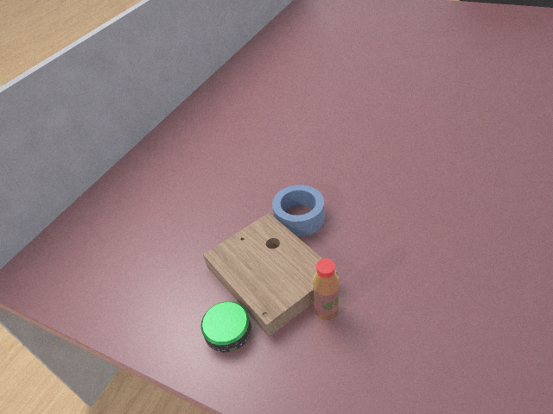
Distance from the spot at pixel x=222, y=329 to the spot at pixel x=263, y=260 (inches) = 6.0 inches
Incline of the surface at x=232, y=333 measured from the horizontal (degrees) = 1 deg
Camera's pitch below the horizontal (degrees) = 45 deg
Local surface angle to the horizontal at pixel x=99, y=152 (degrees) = 90 deg
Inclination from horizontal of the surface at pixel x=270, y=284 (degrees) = 0 deg
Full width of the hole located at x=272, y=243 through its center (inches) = 1.1 inches
